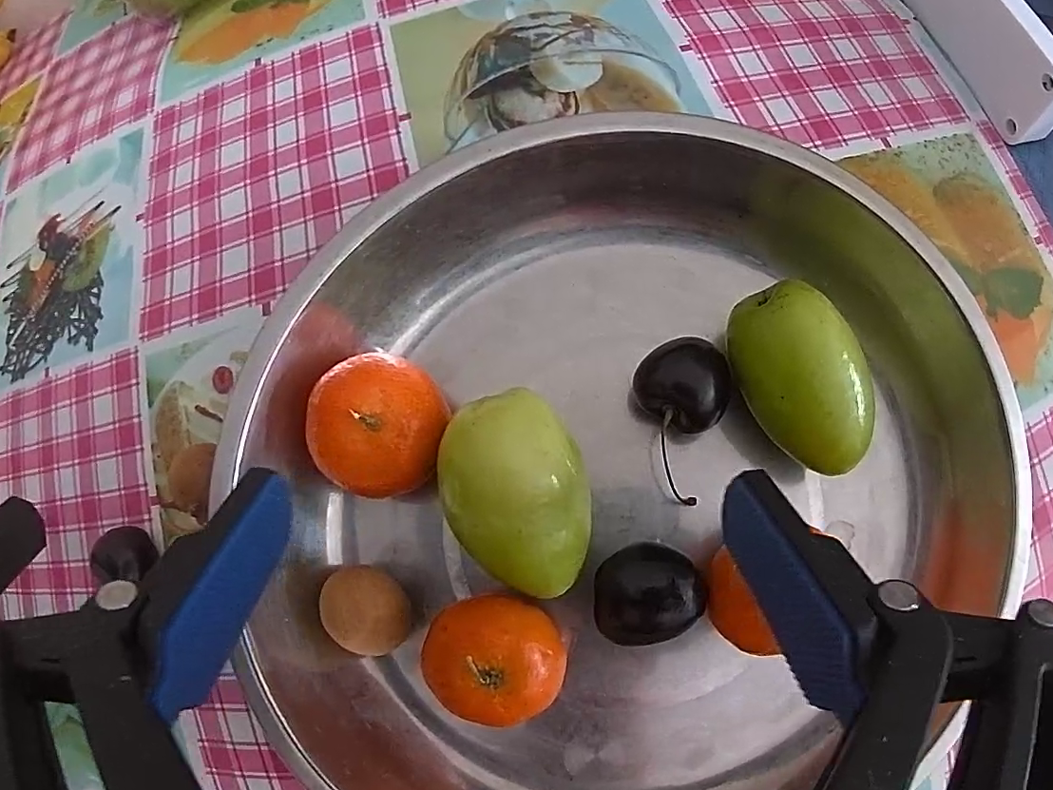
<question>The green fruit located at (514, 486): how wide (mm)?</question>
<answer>36 millimetres</answer>
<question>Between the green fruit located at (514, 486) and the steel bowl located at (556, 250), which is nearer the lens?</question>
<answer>The green fruit</answer>
